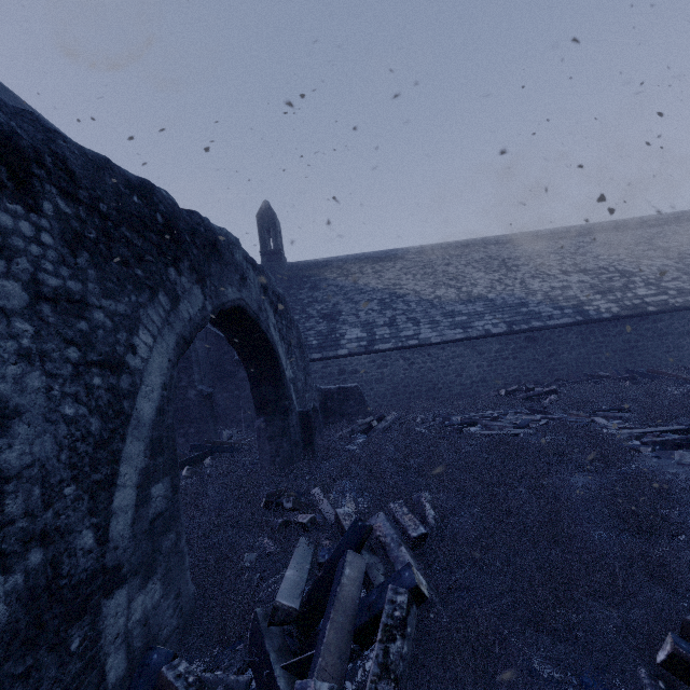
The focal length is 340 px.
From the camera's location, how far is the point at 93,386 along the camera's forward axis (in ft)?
8.12

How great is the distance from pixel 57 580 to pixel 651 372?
55.9ft

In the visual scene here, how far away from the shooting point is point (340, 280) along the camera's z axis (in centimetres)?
1931

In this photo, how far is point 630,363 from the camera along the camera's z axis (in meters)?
15.0

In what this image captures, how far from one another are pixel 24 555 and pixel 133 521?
0.90 metres

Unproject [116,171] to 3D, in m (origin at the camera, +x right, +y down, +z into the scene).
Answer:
(-2.00, -1.52, 3.03)

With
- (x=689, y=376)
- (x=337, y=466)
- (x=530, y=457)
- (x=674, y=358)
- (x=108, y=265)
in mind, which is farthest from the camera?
(x=674, y=358)

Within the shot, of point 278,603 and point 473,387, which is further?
point 473,387

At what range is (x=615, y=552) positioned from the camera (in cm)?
339

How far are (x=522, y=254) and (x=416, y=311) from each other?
27.6 ft

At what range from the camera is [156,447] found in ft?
10.1

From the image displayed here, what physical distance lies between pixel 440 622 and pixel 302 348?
806 centimetres

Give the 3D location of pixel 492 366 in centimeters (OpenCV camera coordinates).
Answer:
(638, 91, 1495)

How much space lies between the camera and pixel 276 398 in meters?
7.75

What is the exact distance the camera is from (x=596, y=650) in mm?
2479

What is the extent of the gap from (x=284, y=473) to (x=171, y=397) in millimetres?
4765

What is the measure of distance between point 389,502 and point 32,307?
460 centimetres

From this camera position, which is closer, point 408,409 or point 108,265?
point 108,265

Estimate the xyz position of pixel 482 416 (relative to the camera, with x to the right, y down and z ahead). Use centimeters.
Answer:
(440, 230, 1105)

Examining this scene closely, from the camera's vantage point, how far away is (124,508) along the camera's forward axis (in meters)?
2.61

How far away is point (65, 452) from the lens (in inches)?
85.4

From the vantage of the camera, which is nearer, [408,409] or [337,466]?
[337,466]

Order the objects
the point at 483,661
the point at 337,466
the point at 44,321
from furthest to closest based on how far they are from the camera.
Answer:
the point at 337,466 > the point at 483,661 > the point at 44,321
